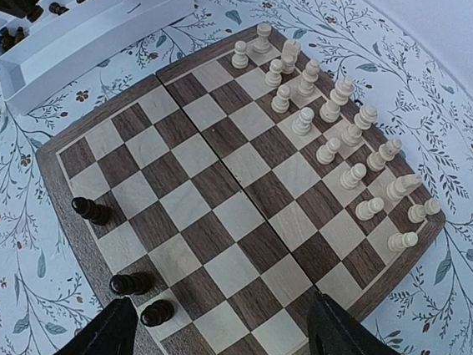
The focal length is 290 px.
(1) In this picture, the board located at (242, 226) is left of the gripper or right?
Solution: right
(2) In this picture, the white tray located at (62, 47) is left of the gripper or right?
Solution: left
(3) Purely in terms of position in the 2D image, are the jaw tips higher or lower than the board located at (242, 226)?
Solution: lower
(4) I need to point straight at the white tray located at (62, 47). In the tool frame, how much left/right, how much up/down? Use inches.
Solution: left 8.2 inches, then up 3.8 inches
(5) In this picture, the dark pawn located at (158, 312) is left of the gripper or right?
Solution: left
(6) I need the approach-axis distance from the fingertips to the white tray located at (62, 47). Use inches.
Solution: 11.8 inches
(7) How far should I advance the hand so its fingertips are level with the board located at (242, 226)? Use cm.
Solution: 10.8 centimeters
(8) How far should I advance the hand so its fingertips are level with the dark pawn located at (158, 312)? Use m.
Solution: 0.045 meters
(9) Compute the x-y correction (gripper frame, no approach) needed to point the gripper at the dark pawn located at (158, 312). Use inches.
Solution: left 1.5 inches, then down 2.5 inches
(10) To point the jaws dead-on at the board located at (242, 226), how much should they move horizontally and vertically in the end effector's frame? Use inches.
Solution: right 0.7 inches, then down 1.7 inches
